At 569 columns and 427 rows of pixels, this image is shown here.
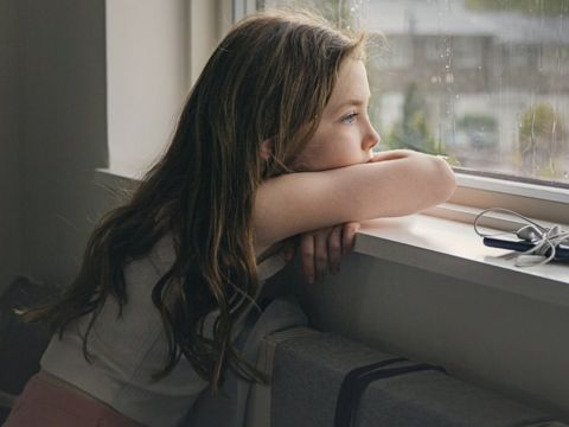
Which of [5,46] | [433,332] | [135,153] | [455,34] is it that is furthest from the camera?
[5,46]

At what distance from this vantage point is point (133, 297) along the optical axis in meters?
1.27

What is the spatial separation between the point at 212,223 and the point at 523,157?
1.35ft

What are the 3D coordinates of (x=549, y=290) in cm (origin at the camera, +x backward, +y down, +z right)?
(-92, 7, 24)

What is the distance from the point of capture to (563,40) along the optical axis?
47.2 inches

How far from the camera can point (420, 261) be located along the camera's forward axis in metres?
1.09

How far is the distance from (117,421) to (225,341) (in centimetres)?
20

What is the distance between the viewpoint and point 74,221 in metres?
2.01

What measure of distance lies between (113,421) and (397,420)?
1.38 ft

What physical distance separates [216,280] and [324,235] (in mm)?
146

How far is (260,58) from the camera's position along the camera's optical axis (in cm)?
124

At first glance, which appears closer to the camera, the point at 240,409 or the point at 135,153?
the point at 240,409

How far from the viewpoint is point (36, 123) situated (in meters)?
2.16

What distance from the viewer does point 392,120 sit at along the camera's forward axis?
1487 mm

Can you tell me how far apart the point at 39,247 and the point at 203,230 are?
1.09 metres

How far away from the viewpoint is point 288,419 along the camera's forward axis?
1.18 meters

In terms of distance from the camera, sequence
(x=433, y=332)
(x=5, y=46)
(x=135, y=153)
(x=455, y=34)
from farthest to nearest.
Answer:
(x=5, y=46) → (x=135, y=153) → (x=455, y=34) → (x=433, y=332)

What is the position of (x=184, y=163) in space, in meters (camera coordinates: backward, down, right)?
(-1.29, -0.06, -0.13)

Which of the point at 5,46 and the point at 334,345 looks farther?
the point at 5,46

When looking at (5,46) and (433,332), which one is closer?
(433,332)

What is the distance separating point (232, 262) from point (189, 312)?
0.09 m

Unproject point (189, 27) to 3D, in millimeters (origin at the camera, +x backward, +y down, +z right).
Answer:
(-1870, -345, -177)

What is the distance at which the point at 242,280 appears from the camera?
119 centimetres
